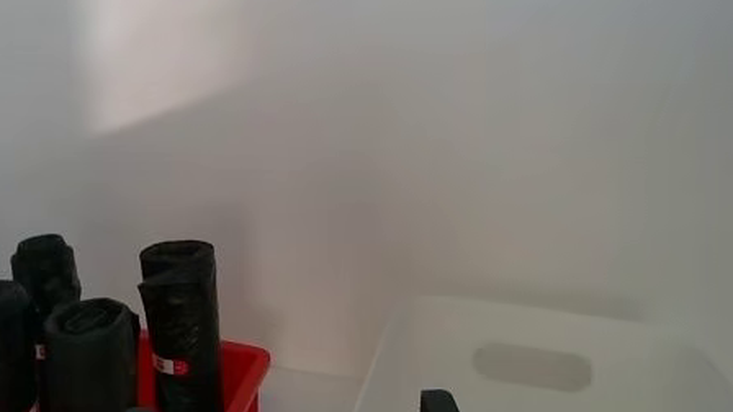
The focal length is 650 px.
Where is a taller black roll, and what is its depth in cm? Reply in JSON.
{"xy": [92, 332], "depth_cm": 30.9}
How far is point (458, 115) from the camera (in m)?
0.480
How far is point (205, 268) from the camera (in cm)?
40.1
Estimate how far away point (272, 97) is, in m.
0.516
